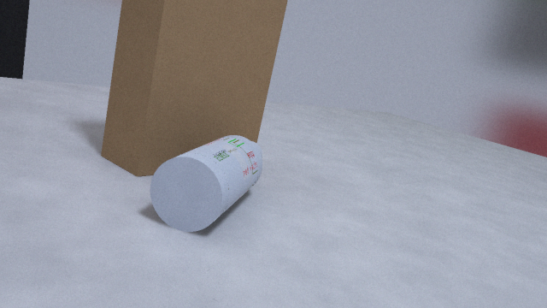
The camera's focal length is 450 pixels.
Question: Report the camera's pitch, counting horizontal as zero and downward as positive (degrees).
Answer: approximately 13 degrees

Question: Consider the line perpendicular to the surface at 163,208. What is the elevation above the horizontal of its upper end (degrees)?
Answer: approximately 0 degrees

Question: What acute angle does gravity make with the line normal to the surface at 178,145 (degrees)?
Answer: approximately 90 degrees

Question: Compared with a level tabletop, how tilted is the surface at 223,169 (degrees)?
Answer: approximately 43 degrees

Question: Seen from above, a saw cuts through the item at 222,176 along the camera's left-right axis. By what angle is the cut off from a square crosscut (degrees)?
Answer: approximately 10 degrees

